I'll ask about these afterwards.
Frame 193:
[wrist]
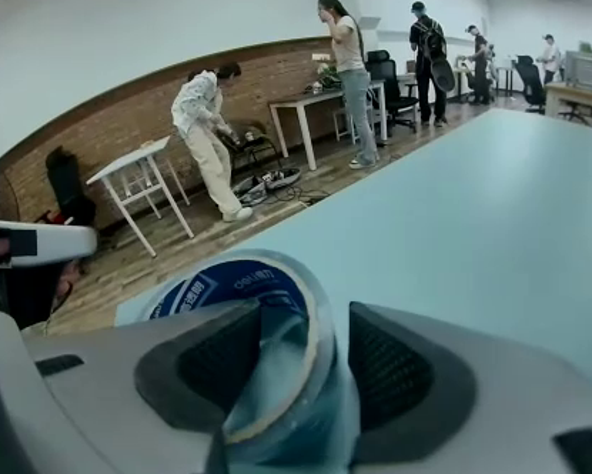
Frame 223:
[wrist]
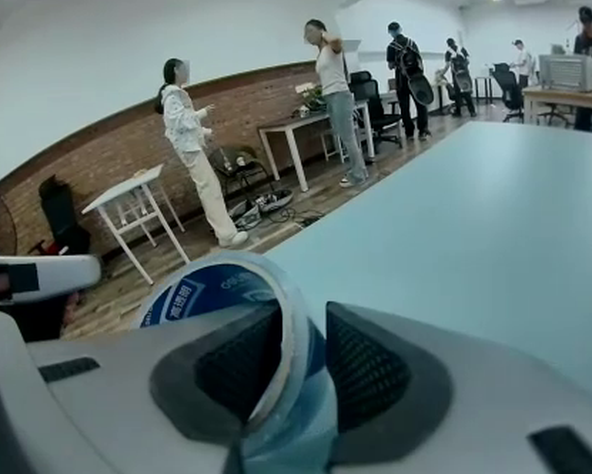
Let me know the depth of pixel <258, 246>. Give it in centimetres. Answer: 161
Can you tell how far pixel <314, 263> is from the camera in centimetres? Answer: 20
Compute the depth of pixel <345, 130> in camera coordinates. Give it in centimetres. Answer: 174
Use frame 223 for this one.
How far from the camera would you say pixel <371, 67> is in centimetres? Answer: 268
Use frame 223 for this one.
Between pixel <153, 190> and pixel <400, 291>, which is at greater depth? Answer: pixel <153, 190>
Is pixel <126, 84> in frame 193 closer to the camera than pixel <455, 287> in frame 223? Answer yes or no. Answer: no
